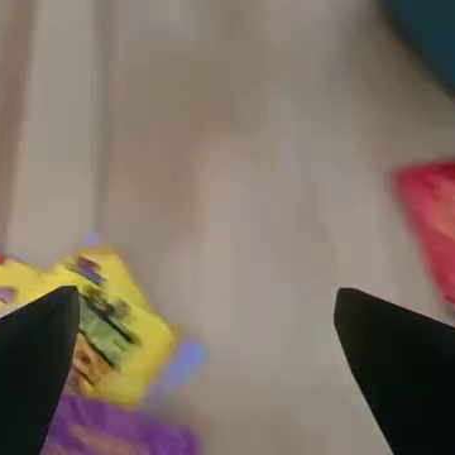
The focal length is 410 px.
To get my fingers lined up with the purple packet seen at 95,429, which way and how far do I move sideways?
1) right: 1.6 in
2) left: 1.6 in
2)
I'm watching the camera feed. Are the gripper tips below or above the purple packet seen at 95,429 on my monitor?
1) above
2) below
1)
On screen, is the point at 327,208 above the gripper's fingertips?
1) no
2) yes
2)
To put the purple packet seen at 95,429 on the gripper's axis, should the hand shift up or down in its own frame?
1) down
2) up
1)
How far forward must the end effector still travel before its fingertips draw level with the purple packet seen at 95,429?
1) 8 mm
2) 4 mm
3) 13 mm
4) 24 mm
4)
